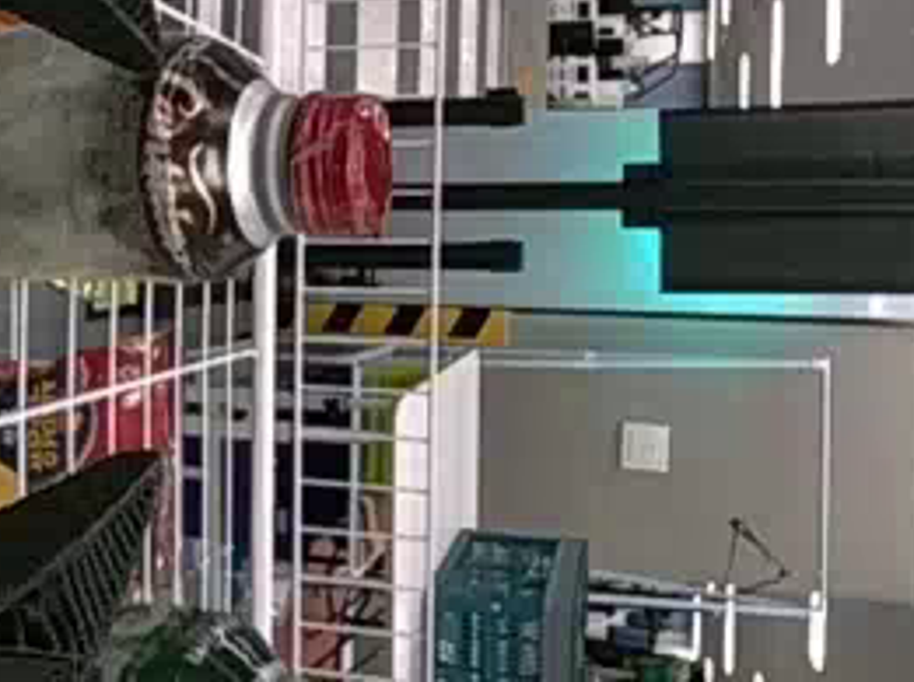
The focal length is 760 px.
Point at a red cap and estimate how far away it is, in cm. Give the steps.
Pixel: (341, 127)
Opposite edges: (341, 96), (341, 236)
Size in the image = 236 - 96 = 140 px
Actual size ≈ 3.6 cm
Distance = focal length · actual size / size in the image = 760 · 3.6 / 140 = 19.5 cm
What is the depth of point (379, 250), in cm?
168.2
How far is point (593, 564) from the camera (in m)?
2.051
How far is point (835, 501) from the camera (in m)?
1.919
